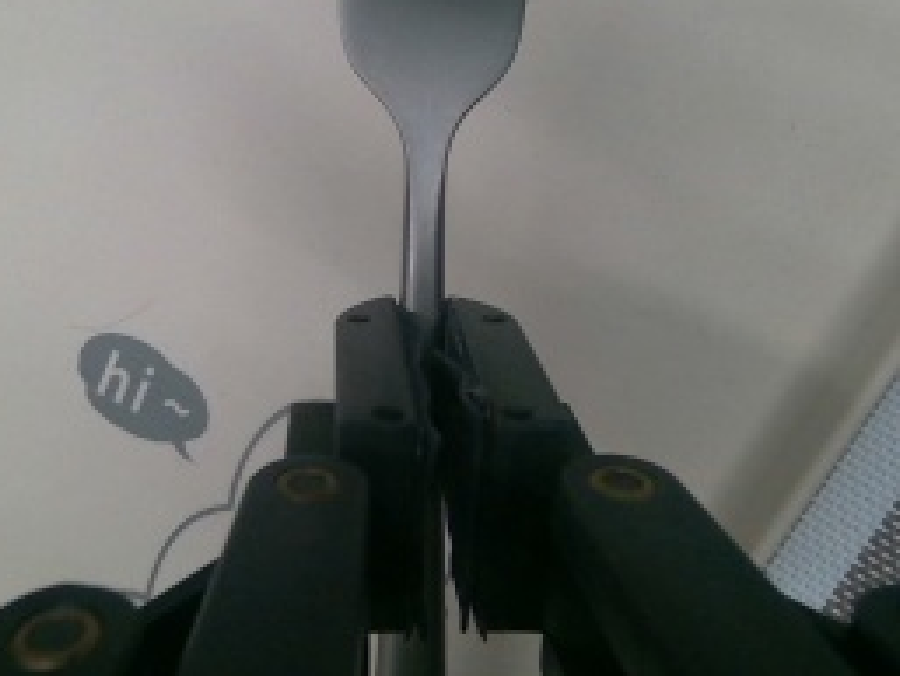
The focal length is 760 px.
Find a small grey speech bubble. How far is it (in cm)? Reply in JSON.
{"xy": [141, 390], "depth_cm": 16.2}
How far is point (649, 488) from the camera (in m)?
0.067
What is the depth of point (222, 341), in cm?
15.9
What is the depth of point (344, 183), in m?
0.154
